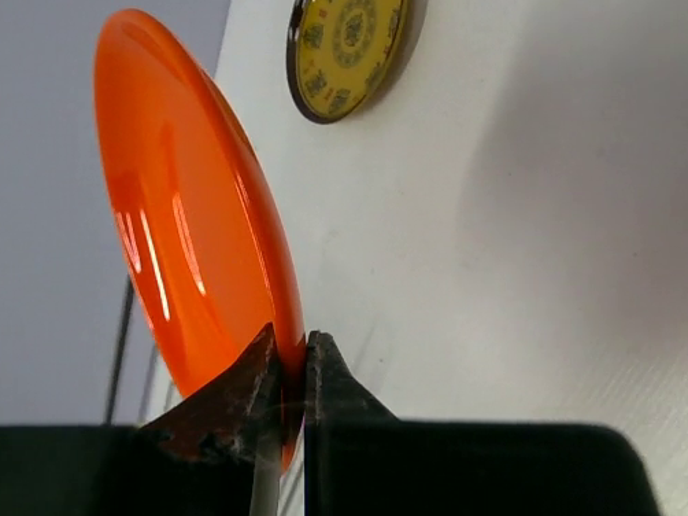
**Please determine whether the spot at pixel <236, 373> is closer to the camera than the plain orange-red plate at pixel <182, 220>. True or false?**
true

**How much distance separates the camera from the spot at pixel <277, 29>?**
about 52.9 centimetres

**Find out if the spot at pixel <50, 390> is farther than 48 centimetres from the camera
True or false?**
true

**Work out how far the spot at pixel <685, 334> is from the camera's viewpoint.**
about 23.2 centimetres

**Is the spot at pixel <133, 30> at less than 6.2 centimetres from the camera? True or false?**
false

